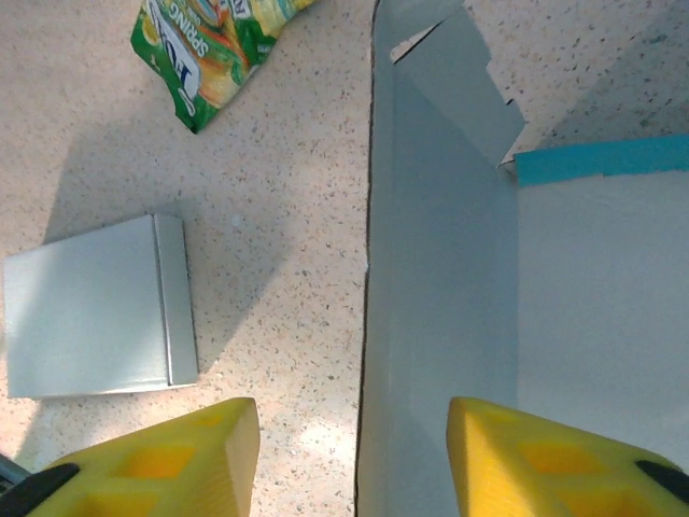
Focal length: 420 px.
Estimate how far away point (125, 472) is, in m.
0.067
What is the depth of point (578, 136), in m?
0.234
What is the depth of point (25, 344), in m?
0.371
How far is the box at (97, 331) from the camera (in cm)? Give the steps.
Physical size ≈ 12.9 cm
Edge pixels: (87, 233), (104, 392)
Size in the image = √((104 - 87)² + (392 - 233)²) = 160 px
Distance = focal length × physical size / size in the image = 420 × 12.9 / 160 = 33.9 cm
